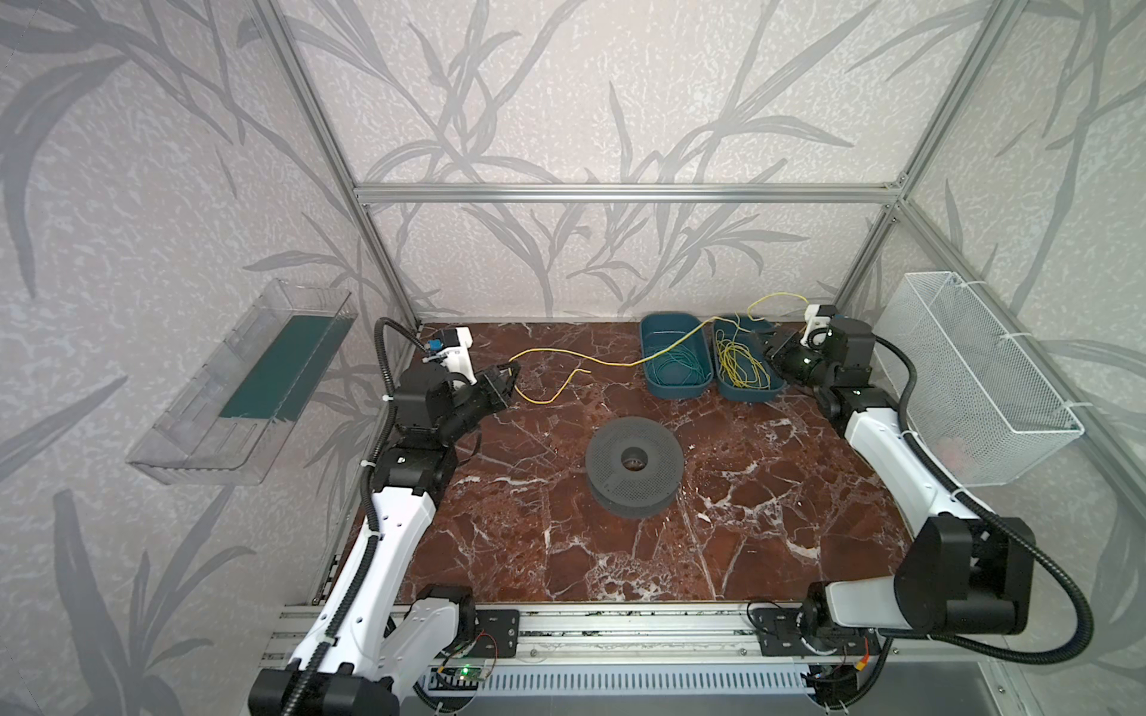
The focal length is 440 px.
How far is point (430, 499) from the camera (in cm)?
52.1
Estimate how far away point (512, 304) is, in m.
1.245
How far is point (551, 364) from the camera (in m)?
1.143
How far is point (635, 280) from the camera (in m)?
1.186
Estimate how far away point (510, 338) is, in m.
1.208
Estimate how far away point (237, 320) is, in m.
0.686
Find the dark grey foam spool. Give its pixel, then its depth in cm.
(642, 475), 87.3 cm
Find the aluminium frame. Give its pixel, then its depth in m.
(399, 287), 1.157 m
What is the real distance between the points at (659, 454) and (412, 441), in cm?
50.5
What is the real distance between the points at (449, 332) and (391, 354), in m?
0.631
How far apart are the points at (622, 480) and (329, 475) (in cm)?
61.1
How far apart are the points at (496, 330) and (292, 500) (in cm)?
60.3
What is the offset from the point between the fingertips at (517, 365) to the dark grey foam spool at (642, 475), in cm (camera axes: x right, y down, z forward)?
22.3, 22.1, 13.1
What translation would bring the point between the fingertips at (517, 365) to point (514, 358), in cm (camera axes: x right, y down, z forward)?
-0.4, -1.1, -0.4
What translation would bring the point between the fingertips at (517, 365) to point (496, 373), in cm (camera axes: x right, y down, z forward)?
-1.2, 1.1, -9.1
